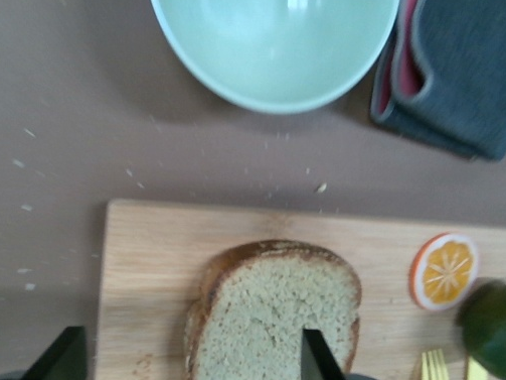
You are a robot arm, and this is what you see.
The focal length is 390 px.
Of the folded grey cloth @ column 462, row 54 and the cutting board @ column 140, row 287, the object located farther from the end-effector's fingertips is the folded grey cloth.
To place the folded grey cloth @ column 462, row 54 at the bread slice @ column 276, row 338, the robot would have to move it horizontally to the left in the image.
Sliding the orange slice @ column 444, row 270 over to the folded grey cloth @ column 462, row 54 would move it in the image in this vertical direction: up.
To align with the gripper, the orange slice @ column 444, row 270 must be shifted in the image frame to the left.
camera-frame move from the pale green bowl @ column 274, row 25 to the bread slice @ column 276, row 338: 0.4 centimeters to the right, 17.7 centimeters down and 2.3 centimeters forward
